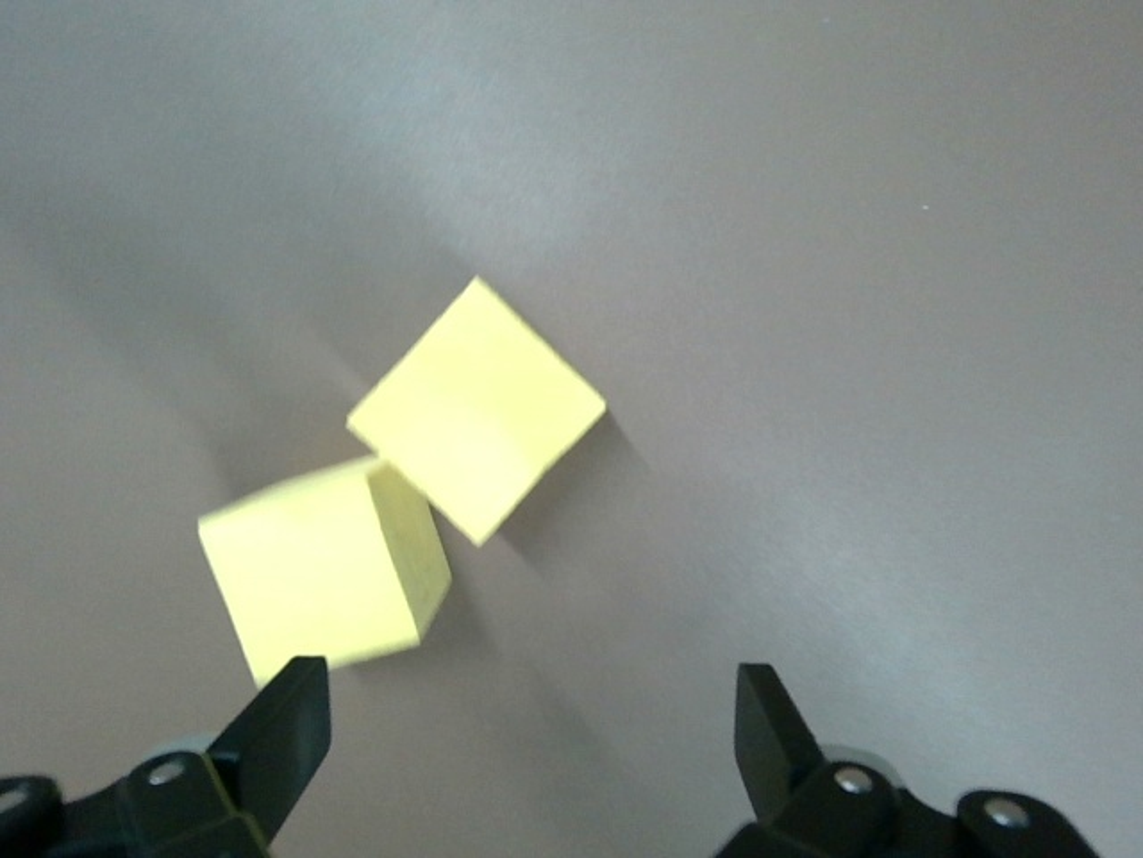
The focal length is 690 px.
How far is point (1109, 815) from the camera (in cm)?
30.4
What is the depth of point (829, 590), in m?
0.294
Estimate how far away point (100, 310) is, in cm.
28.3
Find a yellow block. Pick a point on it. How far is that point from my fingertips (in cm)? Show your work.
Where the fingertips would meet: at (533, 698), depth: about 16.4 cm
Yellow block: at (483, 406), depth: about 22.6 cm
Forward = object depth - fingertip depth = 22.6 - 16.4 = 6.2 cm
Right of the fingertips: about -2.0 cm
Down from the fingertips: about -7.2 cm
Straight-line distance = sqrt(forward^2 + right^2 + down^2) = sqrt(6.2^2 + (-2.0)^2 + (-7.2)^2) = 9.7 cm
